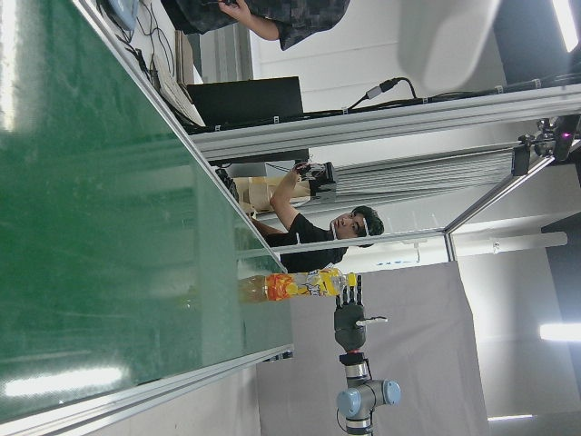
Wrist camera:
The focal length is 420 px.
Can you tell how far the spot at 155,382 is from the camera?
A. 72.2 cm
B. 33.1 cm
B.
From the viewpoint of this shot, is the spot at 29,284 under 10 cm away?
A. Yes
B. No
B.
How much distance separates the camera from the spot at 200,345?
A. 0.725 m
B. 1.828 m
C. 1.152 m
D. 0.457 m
D.
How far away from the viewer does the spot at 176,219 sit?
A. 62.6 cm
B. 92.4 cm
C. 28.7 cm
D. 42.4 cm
D.
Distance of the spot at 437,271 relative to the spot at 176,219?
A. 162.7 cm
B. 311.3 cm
A.
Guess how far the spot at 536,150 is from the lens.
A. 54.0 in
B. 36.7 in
B.
